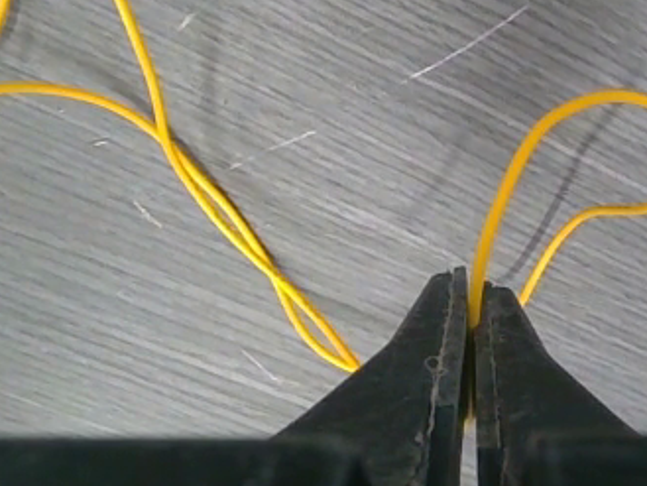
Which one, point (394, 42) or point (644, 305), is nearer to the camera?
point (394, 42)

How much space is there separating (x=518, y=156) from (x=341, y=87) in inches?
1.62

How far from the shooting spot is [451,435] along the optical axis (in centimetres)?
9.0

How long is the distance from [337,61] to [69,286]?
0.279 feet

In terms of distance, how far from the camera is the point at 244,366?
22.0 cm

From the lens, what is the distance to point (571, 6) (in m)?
0.167

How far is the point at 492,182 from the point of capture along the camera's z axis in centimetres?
18.8

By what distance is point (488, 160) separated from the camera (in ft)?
0.610

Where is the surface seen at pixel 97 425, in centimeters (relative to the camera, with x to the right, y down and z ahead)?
(-5.6, 4.6, 23.4)

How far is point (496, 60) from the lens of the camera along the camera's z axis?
0.175 meters

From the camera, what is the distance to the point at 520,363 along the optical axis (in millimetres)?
101

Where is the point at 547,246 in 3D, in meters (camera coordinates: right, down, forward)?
(0.053, 0.001, 0.194)

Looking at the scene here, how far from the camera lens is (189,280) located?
8.27 inches

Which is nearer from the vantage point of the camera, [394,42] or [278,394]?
[394,42]

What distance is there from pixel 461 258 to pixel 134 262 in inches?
2.98

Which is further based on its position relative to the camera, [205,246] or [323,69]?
[205,246]

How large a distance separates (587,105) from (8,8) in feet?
0.396
